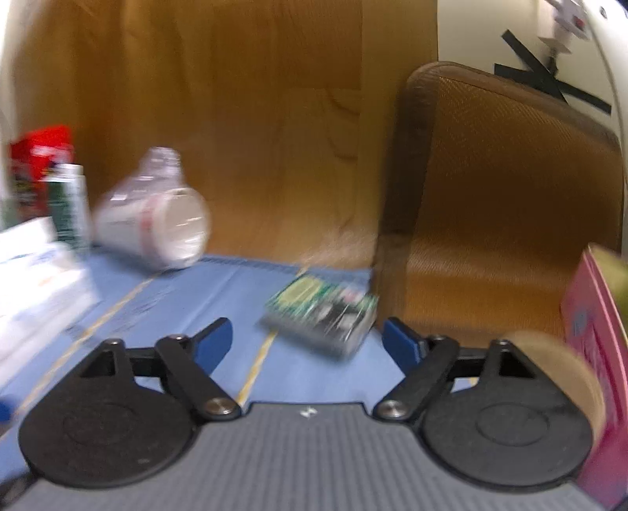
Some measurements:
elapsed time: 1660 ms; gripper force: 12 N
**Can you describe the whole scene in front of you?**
My gripper is open over a blue cloth, with a small green and grey pack lying between its fingers. To the left are a clear plastic bag holding what look like white cups, a red packet, a green and white container and something white. A brown, leather-like cushion stands at the right near a pink box, with a wooden panel behind.

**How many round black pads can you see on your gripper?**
There are two round black pads, one on each side.

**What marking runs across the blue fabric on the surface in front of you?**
Yellow lines run across the blue fabric.

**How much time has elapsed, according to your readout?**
The elapsed time is 1660 ms.

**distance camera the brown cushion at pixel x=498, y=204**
262 mm or so.

